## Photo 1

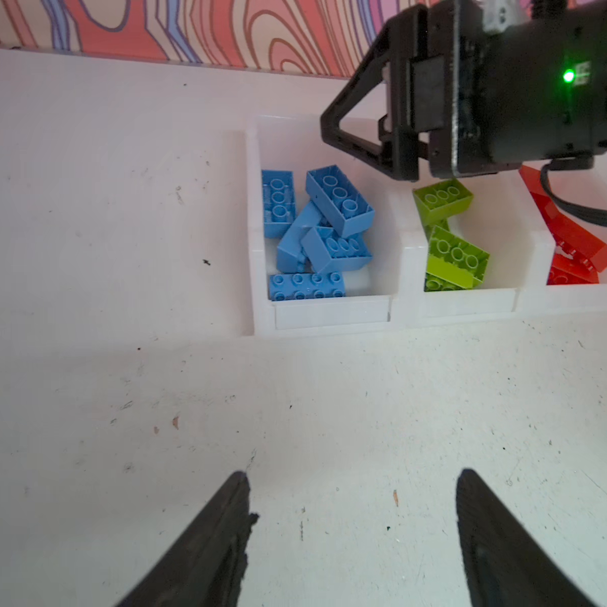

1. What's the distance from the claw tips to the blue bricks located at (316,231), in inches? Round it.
9 inches
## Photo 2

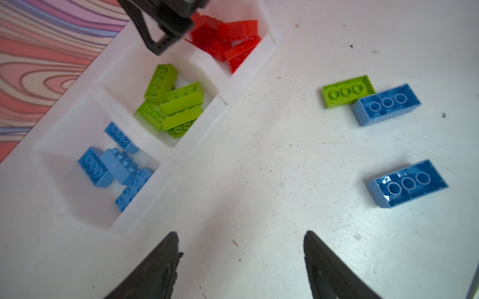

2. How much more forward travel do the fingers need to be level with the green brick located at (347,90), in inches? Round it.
7 inches
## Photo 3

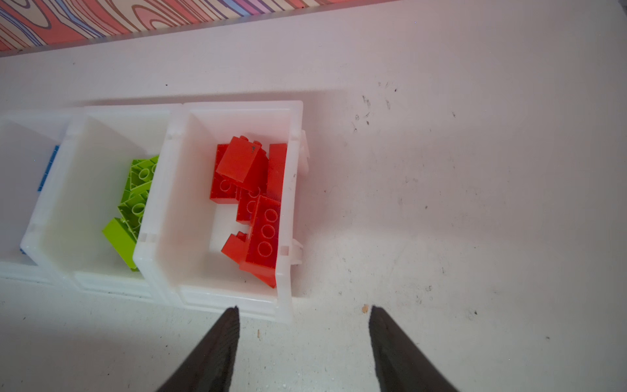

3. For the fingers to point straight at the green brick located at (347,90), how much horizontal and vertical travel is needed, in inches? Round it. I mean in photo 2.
6 inches to the right and 2 inches up
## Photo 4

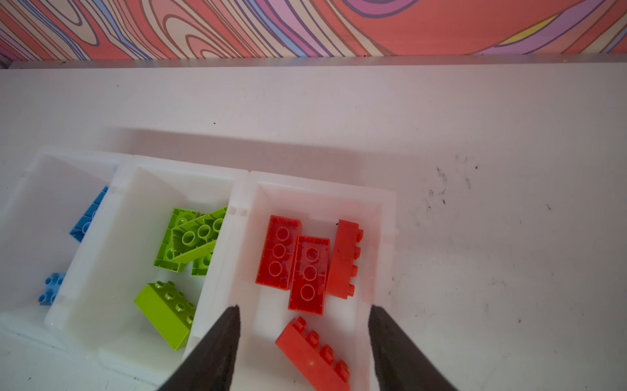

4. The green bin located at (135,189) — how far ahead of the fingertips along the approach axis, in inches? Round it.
5 inches
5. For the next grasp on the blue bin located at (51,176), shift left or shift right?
Left
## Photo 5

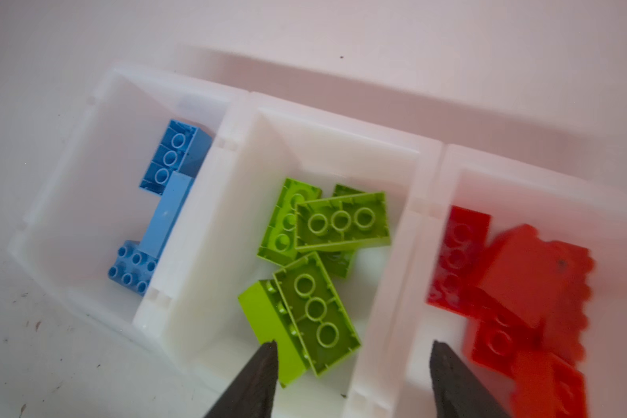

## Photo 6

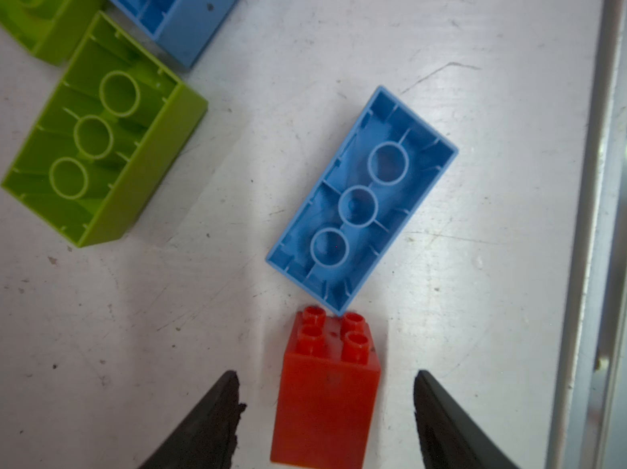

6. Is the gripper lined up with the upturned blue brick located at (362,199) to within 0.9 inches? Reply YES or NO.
NO
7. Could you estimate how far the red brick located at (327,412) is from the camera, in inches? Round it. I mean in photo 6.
3 inches
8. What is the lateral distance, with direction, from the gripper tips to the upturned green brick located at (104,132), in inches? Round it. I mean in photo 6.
3 inches to the left
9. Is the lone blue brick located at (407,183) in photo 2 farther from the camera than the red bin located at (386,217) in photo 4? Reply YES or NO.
YES
